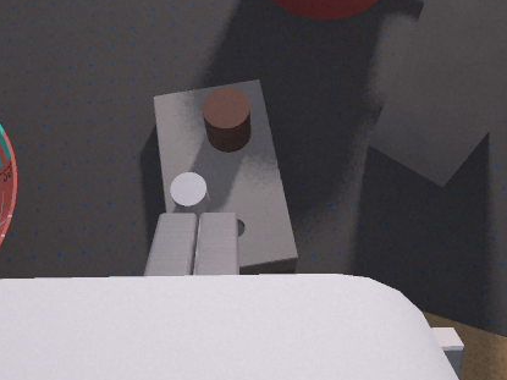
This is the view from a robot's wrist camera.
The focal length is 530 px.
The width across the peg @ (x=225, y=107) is 0.9 inches.
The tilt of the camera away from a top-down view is 22°.
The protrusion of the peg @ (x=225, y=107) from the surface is 1.0 inches.
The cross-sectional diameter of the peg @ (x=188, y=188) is 0.6 inches.
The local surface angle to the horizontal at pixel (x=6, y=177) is 51°.
